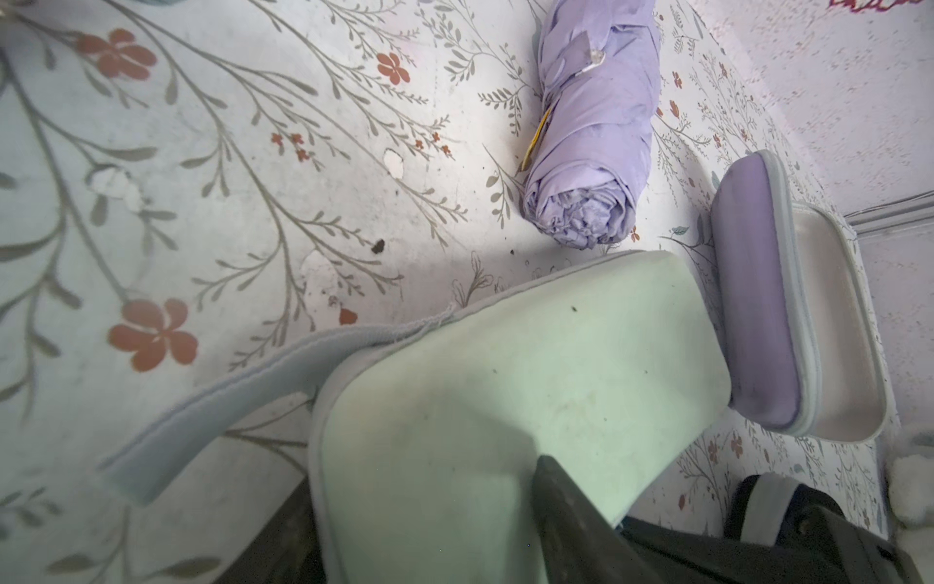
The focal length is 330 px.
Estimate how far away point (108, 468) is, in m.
0.074
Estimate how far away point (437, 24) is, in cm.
15.1
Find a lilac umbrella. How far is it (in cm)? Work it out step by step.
Location: (598, 45)
Edges: (549, 117), (651, 128)
Apparent span = sqrt((651 - 549)^2 + (128 - 117)^2) = 103 px
Real span: about 4.5 cm
Distance from the camera = focal length * real span / apparent span = 330 * 4.5 / 103 = 14.4 cm
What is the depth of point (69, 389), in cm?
7.4
